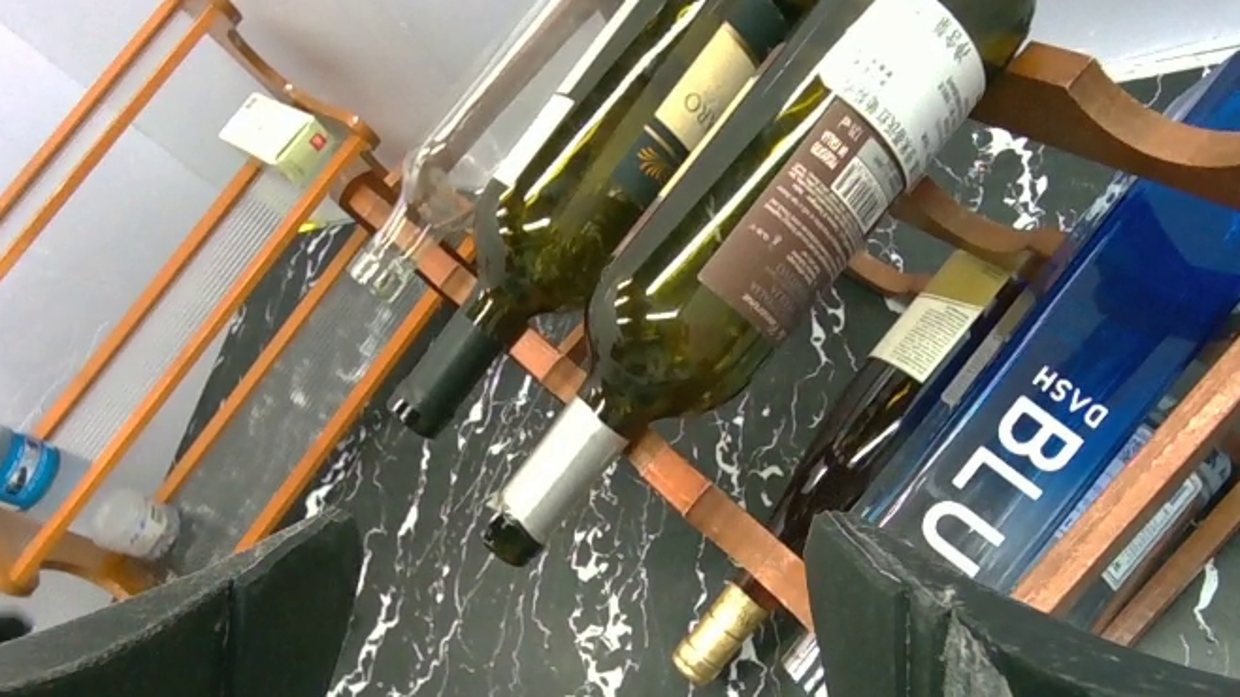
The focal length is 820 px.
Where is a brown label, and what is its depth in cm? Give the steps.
Position in the image: (794, 242)
Edge pixels: (740, 313), (876, 135)
Apparent size = √((876 - 740)² + (313 - 135)²) = 224 px
Physical size ≈ 7.7 cm
Distance from the camera = focal length × physical size / apparent size = 820 × 7.7 / 224 = 28.2 cm
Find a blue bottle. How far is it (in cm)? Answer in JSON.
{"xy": [1161, 260], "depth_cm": 31.7}
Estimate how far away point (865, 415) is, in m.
0.477
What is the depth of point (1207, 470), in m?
0.390
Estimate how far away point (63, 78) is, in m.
0.847
